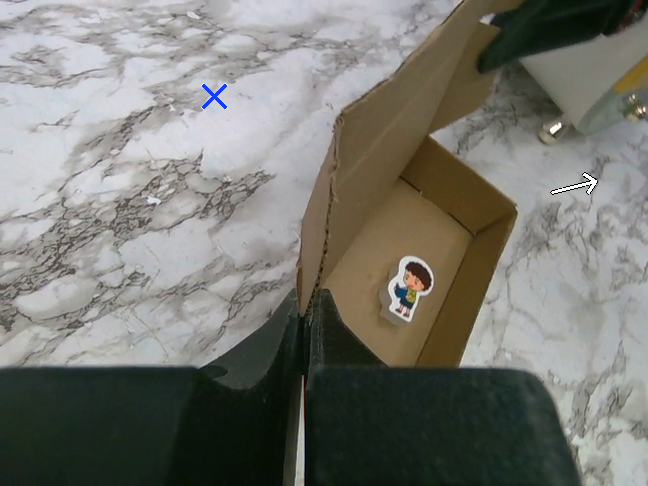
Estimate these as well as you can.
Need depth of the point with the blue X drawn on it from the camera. The camera is 13.0 inches from the point with the blue X drawn on it.
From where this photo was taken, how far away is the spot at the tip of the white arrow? About 18.1 inches.
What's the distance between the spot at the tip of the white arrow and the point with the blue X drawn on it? Estimated: 17.0 inches.
